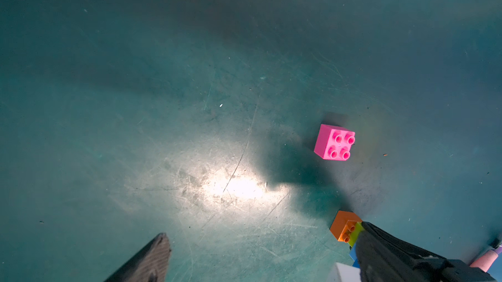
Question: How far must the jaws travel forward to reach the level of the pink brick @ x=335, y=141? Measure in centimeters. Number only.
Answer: 10.1

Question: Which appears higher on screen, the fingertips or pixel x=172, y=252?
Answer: the fingertips

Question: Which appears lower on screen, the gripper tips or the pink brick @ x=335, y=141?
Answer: the gripper tips

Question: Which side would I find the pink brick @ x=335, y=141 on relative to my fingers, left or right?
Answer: right

